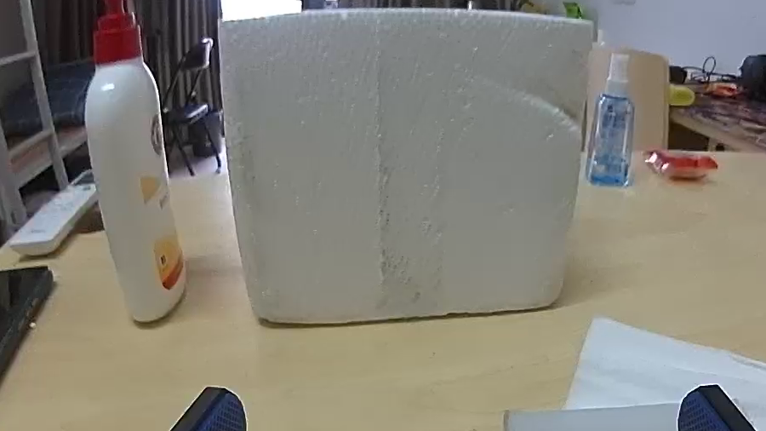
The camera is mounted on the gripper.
If we cropped this photo down to only its right half, would the remote still be in it?
Answer:
No.
Suppose scene points in front of the lens get negative z values. Which object's z is the maximum of the two, the lotion pump bottle seen at 133,154 or the remote?
Answer:
The lotion pump bottle.
With fake shallow focus locked on the nearest part of the scene, which of the remote or the lotion pump bottle seen at 133,154 would look softer?
Answer:
The remote.
